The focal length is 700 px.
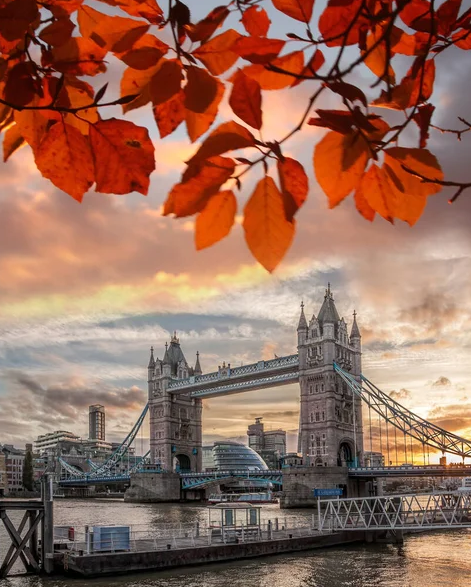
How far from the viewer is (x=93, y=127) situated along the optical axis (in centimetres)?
122

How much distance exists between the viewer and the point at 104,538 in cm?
2186

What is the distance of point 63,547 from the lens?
2253 cm

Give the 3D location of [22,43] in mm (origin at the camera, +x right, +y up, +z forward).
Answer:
(-370, 435, 1220)

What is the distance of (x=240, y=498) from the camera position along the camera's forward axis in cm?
6651

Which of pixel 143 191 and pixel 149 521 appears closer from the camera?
pixel 143 191

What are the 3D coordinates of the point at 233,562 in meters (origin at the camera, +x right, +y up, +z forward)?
(-0.07, -9.16, 23.88)

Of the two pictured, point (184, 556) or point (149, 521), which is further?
point (149, 521)

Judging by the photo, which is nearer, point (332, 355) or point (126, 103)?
point (126, 103)

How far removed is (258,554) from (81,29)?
2579 centimetres

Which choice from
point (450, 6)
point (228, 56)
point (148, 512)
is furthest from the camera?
point (148, 512)

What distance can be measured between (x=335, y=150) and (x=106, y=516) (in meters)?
56.1

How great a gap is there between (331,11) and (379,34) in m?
0.23

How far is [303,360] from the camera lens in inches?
2751

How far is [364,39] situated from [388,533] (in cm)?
3279

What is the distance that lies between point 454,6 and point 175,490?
3084 inches

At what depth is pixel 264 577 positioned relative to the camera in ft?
70.6

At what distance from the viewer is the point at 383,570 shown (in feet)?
76.2

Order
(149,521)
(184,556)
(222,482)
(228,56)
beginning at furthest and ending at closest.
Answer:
(222,482) → (149,521) → (184,556) → (228,56)

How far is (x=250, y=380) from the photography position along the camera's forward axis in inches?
2923

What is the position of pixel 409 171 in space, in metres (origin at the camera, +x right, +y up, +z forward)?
(0.29, 0.21, 1.18)

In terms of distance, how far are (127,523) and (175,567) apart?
23.6 metres

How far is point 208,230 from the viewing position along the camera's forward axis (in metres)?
1.13
